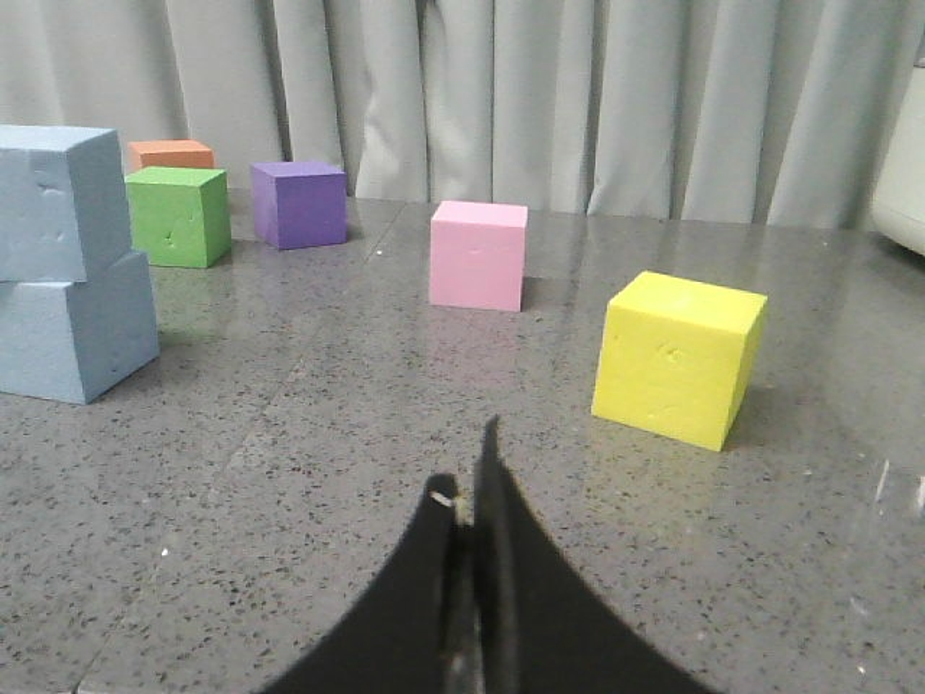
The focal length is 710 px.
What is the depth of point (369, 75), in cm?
73.8
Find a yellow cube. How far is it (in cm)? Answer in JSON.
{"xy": [682, 339], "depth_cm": 31.7}
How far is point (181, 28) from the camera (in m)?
0.713
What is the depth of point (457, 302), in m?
0.482
